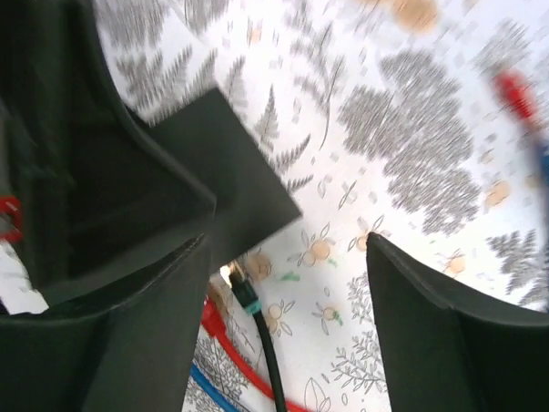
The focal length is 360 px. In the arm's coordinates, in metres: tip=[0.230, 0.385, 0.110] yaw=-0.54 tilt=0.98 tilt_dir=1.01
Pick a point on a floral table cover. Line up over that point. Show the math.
Floral table cover: at (355, 77)
Where the gripper would land: (287, 239)
Gap right in the image ≈ 0.048 m
Gap up in the image ≈ 0.113 m
Image right, in the arm's axes = (cos(yaw), sin(yaw)) = (cos(-0.54), sin(-0.54)) = (0.858, -0.514)
Image up, in the arm's axes = (-sin(yaw), cos(yaw)) = (0.514, 0.858)
Move = gap right × image right + gap up × image up = 0.048 × (0.858, -0.514) + 0.113 × (0.514, 0.858) = (0.099, 0.072) m
New position = tip + move = (0.230, 0.385) + (0.099, 0.072) = (0.329, 0.457) m
Distance to move = √(0.099² + 0.072²) = 0.122 m
Lined up already (within 0.02 m)? 0.122 ≥ 0.02, so no
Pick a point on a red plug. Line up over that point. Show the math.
Red plug: at (213, 323)
Where the gripper would land: (287, 239)
Gap right in the image ≈ -0.047 m
Gap up in the image ≈ -0.052 m
Image right, in the arm's axes = (cos(yaw), sin(yaw)) = (cos(-0.54), sin(-0.54)) = (0.858, -0.514)
Image up, in the arm's axes = (-sin(yaw), cos(yaw)) = (0.514, 0.858)
Move = gap right × image right + gap up × image up = -0.047 × (0.858, -0.514) + (-0.052) × (0.514, 0.858) = (-0.067, -0.020) m
New position = tip + move = (0.230, 0.385) + (-0.067, -0.020) = (0.163, 0.365) m
Distance to move = √((-0.067)² + (-0.020)²) = 0.070 m
Lined up already (within 0.02 m)? 0.070 ≥ 0.02, so no
